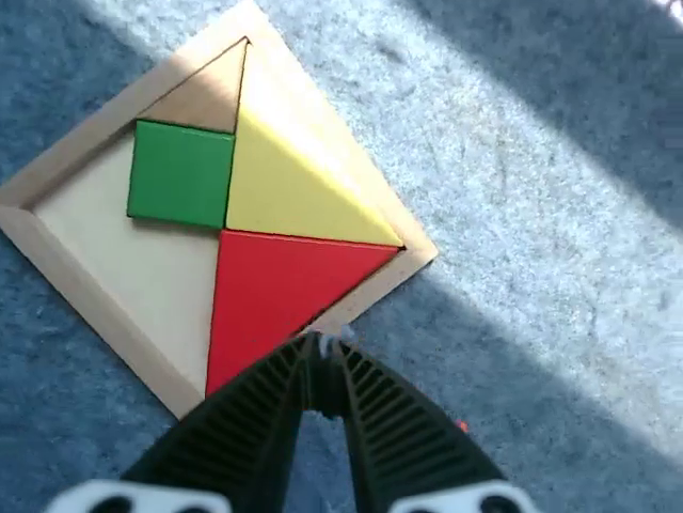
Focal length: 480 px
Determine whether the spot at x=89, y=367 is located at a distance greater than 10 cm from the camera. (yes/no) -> Yes
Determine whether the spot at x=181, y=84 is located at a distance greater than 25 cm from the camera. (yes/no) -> No
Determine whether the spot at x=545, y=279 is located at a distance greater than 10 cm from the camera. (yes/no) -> Yes
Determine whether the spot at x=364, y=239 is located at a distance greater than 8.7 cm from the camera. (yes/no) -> Yes
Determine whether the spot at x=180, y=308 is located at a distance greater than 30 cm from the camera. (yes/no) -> No
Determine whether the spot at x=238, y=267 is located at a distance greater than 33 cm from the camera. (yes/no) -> No
